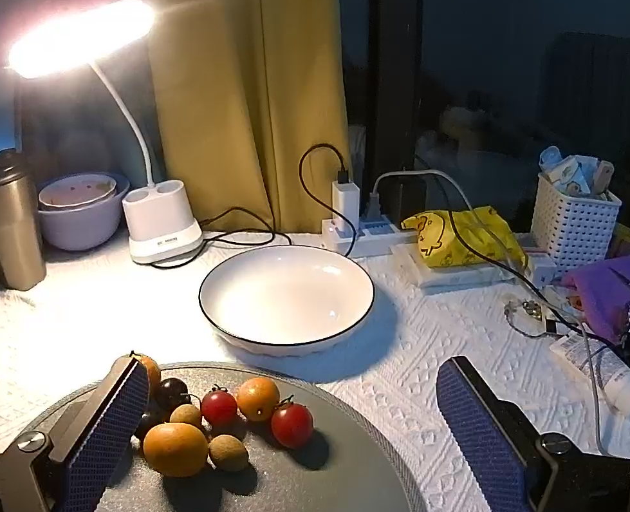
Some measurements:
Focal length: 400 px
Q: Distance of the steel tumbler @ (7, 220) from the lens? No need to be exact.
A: Roughly 360 mm
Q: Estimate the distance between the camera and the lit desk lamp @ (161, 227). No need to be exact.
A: Roughly 519 mm
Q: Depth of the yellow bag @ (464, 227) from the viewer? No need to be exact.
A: Roughly 445 mm
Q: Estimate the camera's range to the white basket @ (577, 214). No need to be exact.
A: Roughly 409 mm
